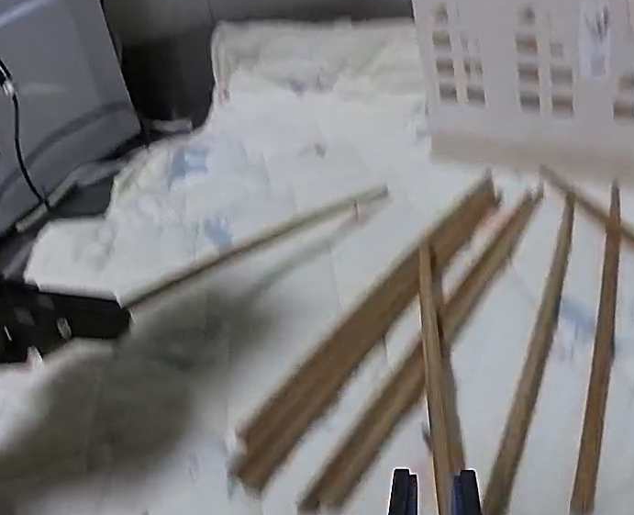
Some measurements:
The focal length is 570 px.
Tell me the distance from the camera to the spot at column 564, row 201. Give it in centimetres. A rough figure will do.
About 32 cm from the camera.
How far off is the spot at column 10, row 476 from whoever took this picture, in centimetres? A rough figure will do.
Maybe 25 cm.
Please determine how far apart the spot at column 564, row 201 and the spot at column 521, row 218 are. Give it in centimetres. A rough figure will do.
Roughly 3 cm in a straight line.
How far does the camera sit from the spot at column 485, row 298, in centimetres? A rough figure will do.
26 cm.
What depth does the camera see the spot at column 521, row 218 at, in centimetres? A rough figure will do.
The depth is 31 cm.
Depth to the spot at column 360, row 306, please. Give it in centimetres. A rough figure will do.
It's 28 cm away.
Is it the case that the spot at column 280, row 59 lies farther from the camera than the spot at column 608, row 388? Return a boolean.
true
